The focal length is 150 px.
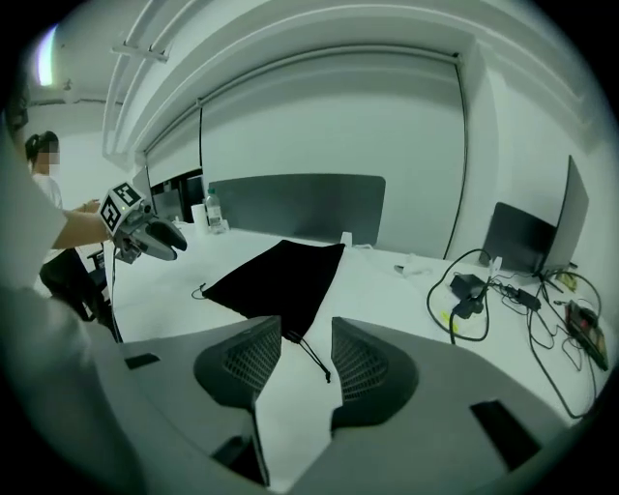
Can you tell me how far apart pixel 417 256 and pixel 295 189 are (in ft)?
1.638

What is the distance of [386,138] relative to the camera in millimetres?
529

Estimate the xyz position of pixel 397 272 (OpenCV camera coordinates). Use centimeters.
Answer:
(25.0, 7.1, 37.2)

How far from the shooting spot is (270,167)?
2.565ft

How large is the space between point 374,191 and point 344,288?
12.22 inches

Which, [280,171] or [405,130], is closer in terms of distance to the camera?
[405,130]

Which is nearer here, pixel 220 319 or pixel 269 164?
pixel 220 319

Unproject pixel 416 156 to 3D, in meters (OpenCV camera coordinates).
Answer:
(0.482, -0.409, 0.510)

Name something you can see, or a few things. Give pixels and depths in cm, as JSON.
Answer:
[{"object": "bag", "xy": [276, 281], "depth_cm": 32.7}]

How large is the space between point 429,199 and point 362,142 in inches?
16.31

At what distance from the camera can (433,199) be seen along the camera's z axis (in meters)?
0.549

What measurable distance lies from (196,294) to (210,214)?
475 millimetres

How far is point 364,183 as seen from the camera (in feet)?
1.380

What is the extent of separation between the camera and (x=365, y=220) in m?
0.466

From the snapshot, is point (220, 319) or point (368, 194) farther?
point (368, 194)

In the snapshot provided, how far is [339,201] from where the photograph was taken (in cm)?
47.0

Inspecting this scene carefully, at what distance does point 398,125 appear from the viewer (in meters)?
0.484

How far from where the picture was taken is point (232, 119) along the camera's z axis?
29.01 inches
